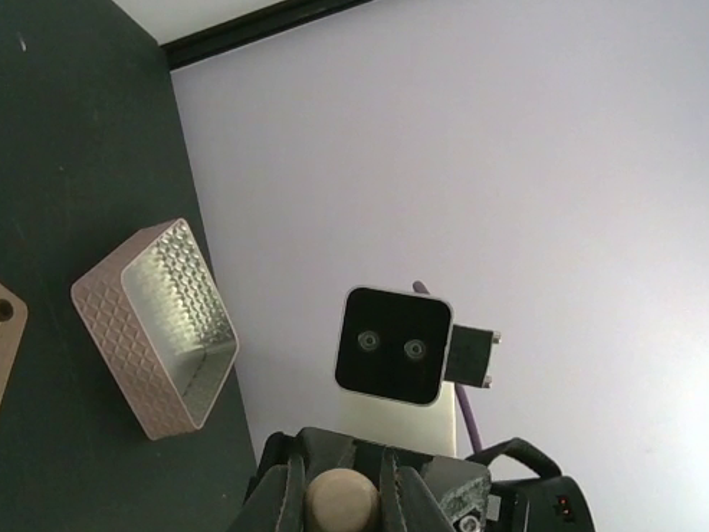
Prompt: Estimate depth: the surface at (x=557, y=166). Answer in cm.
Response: Somewhere near 77.3 cm.

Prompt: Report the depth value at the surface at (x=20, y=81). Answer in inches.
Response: Approximately 19.1 in.

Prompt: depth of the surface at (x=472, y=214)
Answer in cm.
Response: Around 78.5 cm.

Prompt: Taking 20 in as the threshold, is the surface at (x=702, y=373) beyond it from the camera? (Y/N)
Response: Y.

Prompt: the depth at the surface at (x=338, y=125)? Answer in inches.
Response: Roughly 32.7 in from the viewpoint.

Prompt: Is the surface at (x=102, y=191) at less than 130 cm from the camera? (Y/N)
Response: Y.

